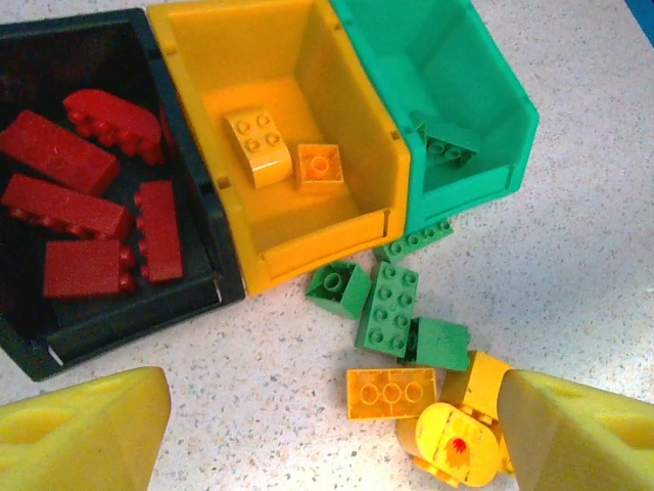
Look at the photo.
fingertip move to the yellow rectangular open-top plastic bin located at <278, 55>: Left by 4.4 centimeters, up by 6.4 centimeters and forward by 27.3 centimeters
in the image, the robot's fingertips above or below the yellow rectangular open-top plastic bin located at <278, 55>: Below
